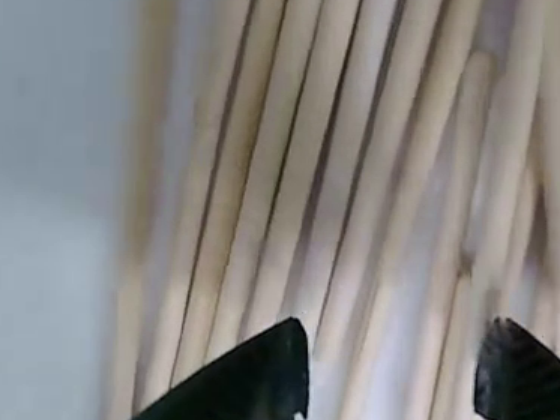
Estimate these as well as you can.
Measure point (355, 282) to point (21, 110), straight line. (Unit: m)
0.082
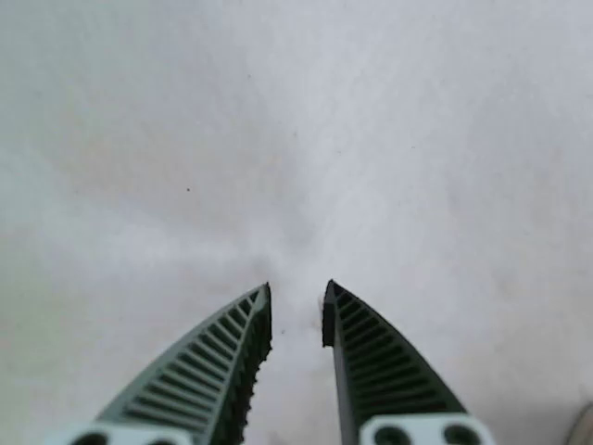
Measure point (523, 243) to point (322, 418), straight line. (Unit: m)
0.109
